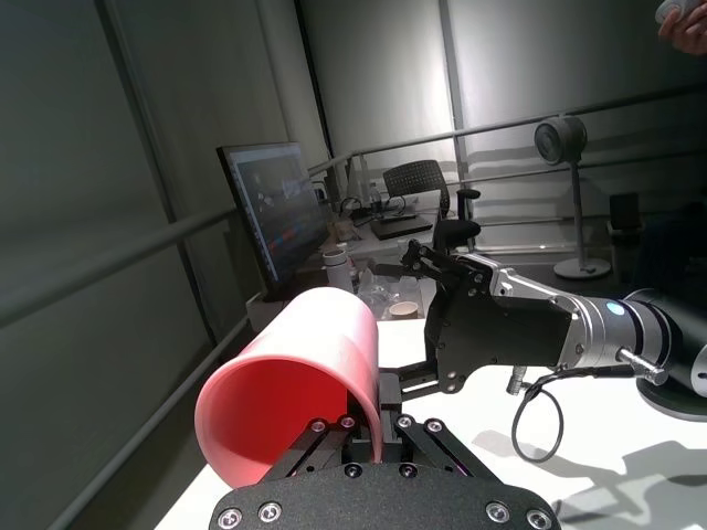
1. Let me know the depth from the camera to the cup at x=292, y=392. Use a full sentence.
From the viewpoint of this photo, the cup at x=292, y=392 is 20.5 centimetres away.
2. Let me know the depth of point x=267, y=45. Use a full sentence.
From the viewpoint of this photo, point x=267, y=45 is 242.3 centimetres away.
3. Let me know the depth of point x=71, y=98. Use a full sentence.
From the viewpoint of this photo, point x=71, y=98 is 105.4 centimetres away.
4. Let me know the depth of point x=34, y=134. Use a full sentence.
From the viewpoint of this photo, point x=34, y=134 is 94.3 centimetres away.
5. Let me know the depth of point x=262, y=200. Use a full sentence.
From the viewpoint of this photo, point x=262, y=200 is 113.0 centimetres away.
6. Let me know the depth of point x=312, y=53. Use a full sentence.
From the viewpoint of this photo, point x=312, y=53 is 320.4 centimetres away.
